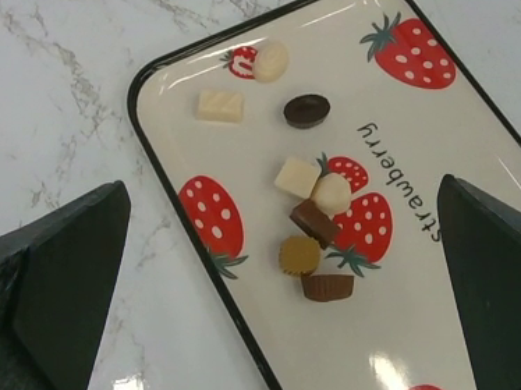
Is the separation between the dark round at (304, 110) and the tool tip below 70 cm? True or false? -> true
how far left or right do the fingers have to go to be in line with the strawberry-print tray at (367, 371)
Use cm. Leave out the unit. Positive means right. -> +5.6
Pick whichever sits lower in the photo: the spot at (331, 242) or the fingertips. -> the spot at (331, 242)
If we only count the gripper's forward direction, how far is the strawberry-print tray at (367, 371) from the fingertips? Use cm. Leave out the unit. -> 2.5
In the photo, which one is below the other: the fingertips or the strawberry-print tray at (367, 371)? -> the strawberry-print tray at (367, 371)
